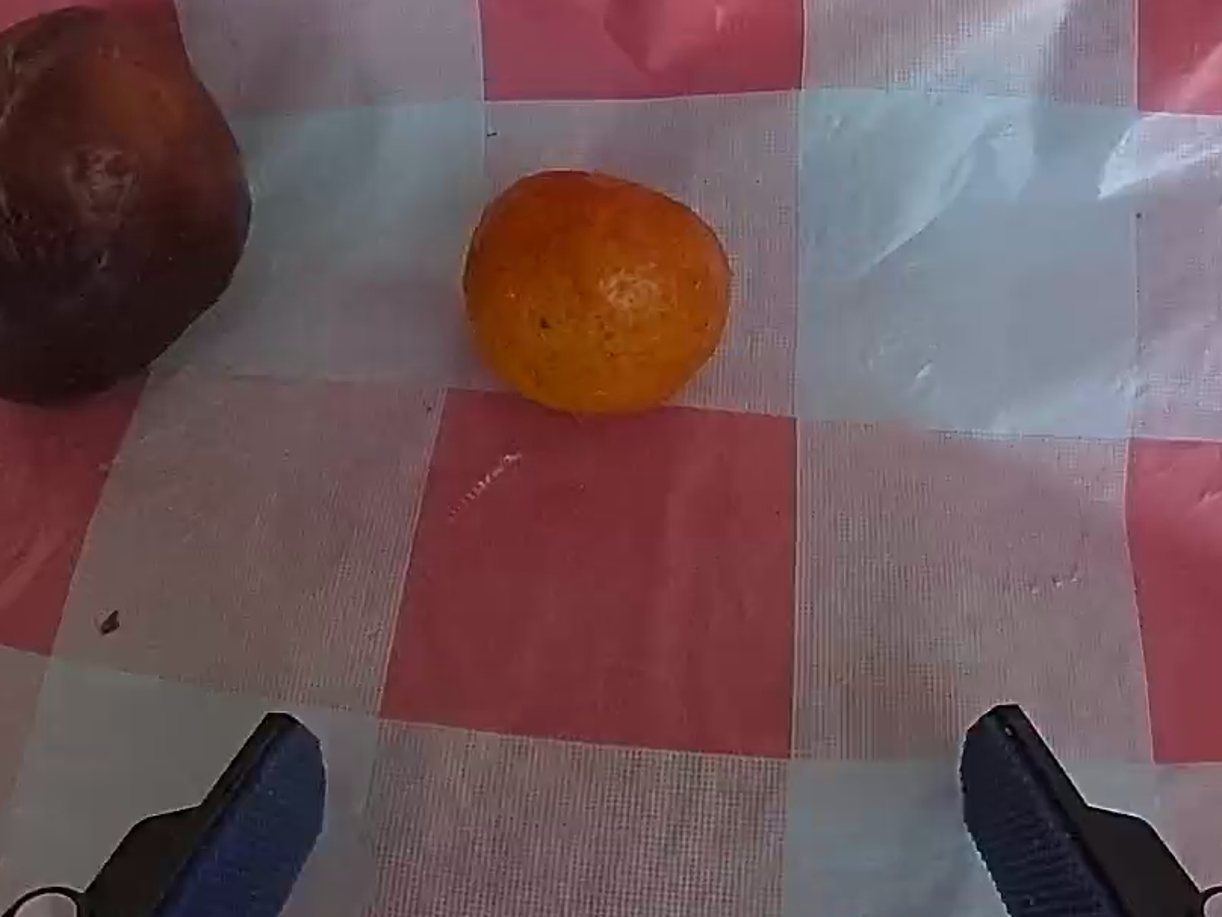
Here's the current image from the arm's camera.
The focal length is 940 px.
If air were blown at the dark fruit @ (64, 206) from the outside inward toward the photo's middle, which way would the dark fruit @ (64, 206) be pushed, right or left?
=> right
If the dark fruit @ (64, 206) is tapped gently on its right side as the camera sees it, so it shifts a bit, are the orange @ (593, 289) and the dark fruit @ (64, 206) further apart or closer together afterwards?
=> further apart
